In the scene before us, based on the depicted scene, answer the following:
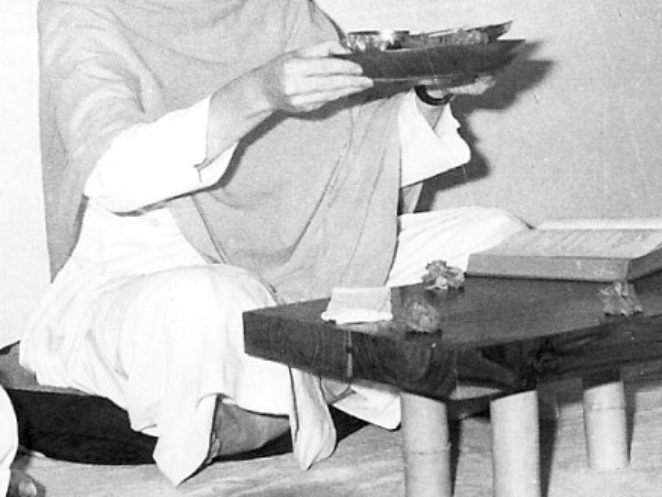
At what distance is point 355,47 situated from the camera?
413 centimetres

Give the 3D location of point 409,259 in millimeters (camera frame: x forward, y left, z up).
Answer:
(4742, -227, -32)

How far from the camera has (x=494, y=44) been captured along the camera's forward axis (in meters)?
4.19

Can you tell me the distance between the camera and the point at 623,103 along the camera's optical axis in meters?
6.46

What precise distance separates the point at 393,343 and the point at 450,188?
9.07 ft

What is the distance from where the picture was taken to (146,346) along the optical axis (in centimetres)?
416

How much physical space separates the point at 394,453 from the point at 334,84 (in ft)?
3.61

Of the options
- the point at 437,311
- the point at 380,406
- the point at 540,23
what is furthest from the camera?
the point at 540,23

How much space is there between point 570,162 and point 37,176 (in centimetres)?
223

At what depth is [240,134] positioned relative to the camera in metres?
4.25

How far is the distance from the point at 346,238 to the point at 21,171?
44.5 inches

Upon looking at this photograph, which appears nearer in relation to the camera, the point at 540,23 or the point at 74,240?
the point at 74,240

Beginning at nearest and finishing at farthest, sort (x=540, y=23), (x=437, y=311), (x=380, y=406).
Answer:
(x=437, y=311) < (x=380, y=406) < (x=540, y=23)

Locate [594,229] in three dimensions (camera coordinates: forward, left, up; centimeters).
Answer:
(416, -66, 5)

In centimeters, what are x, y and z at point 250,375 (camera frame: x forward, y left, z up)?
(417, 21, -32)

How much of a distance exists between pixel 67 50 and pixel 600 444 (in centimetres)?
182

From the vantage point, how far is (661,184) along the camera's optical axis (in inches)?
260

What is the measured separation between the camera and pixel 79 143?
174 inches

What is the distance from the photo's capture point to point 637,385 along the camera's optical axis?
17.2 feet

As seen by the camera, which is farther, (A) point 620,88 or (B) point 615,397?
(A) point 620,88

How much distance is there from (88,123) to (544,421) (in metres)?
1.59

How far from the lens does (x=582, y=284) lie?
3.88 meters

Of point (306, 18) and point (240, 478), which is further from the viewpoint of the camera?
point (306, 18)
